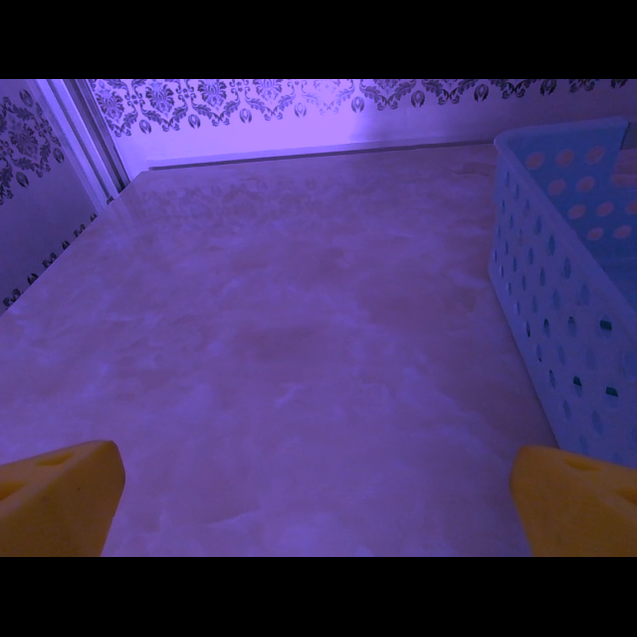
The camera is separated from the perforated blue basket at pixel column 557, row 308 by 5.7 in.
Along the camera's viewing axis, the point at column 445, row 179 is 13.6 in out.
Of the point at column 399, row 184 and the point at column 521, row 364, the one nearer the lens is the point at column 521, row 364.
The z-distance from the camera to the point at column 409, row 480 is 6.4 in.
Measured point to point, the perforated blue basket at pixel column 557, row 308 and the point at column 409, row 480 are 3.5 in apart.
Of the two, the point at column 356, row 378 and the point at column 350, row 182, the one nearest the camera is the point at column 356, row 378.
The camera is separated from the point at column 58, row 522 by 2.9 in.
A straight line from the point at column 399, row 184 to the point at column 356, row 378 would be 8.6 in long.
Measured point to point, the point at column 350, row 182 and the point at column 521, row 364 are 9.3 in apart.
